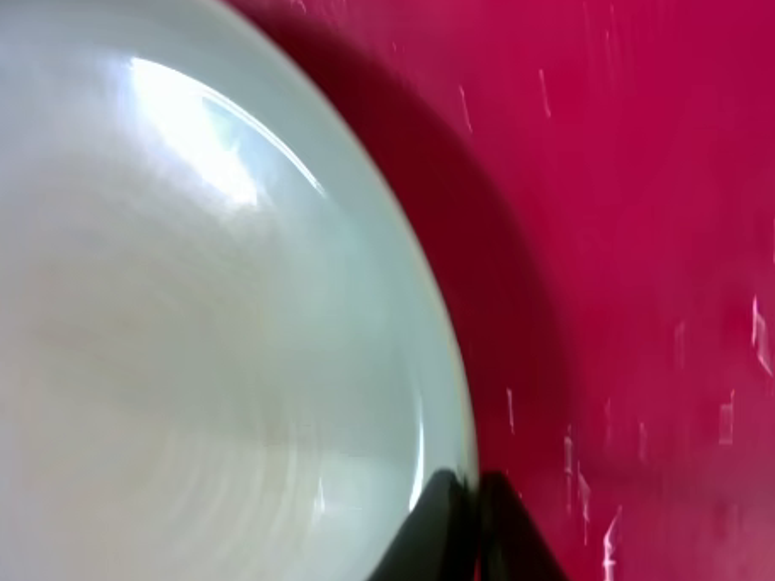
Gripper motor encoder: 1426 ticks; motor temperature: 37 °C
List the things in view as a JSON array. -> ["white plate or dish", "pinkish-red surface", "dark gripper tips"]
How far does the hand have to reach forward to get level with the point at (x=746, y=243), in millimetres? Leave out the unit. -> 19
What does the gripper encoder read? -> 1426 ticks
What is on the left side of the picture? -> A shiny white plate or shallow dish
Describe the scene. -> A glossy white plate or shallow dish rests on a bright pinkish-red surface, casting a dark red shadow to its right. Two dark gripper tips show at the bottom, by the dish's rim. The image is blurry, with small bright glints on the surface.
